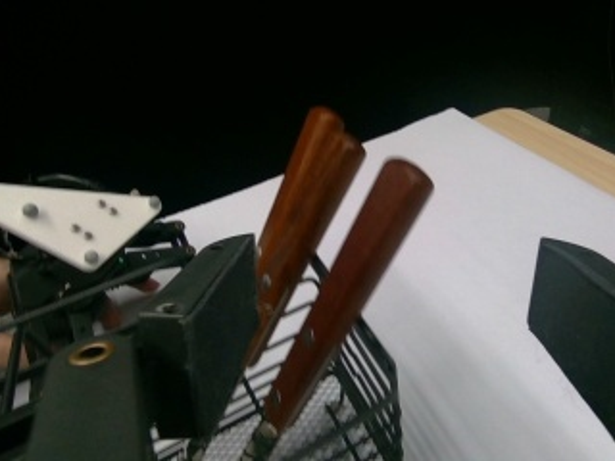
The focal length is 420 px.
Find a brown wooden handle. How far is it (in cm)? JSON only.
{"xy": [402, 187], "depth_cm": 10.9}
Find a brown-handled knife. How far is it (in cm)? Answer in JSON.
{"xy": [327, 158], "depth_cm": 13.9}
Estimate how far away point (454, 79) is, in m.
1.220
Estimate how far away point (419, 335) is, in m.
0.295
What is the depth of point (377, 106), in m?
1.154
